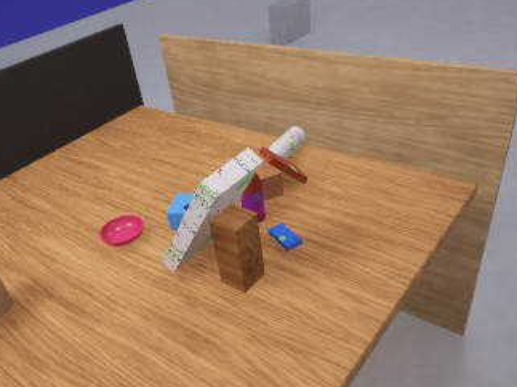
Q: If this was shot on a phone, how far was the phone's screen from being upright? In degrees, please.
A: 33
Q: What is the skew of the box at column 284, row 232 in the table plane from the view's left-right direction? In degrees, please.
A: 59
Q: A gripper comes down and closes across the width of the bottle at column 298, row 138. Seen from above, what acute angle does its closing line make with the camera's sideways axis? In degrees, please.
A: 36
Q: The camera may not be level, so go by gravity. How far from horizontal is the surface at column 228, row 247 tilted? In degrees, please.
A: 90
